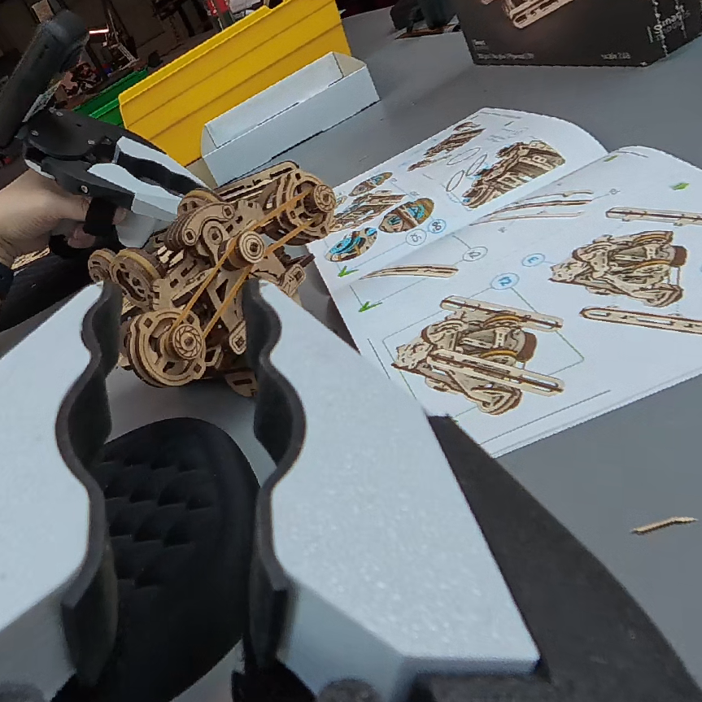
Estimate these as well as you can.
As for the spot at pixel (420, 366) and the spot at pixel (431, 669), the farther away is the spot at pixel (420, 366).
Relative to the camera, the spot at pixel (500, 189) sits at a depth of 344 mm.
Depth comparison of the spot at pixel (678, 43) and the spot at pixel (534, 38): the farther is the spot at pixel (534, 38).
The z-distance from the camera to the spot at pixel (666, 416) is 202 mm.
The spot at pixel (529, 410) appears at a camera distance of 220 mm.
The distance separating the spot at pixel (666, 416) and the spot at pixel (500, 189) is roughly 172 mm.
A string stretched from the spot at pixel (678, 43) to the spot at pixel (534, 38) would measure 100 mm.
